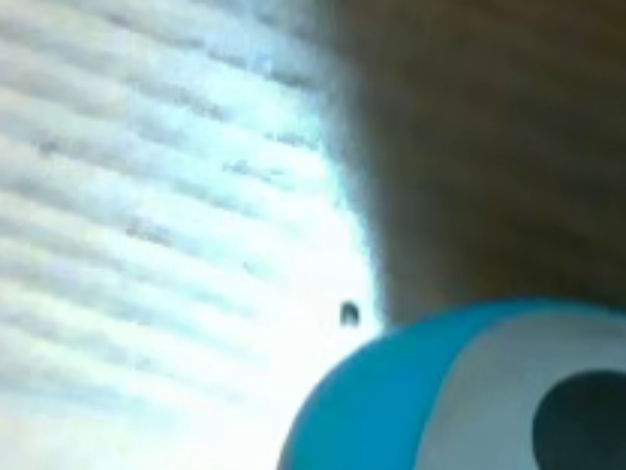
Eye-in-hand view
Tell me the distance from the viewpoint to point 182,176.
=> 117 mm
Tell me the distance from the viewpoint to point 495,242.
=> 111 mm
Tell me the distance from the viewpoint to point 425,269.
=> 116 mm
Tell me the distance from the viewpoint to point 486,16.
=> 97 mm
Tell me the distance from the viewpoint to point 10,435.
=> 147 mm
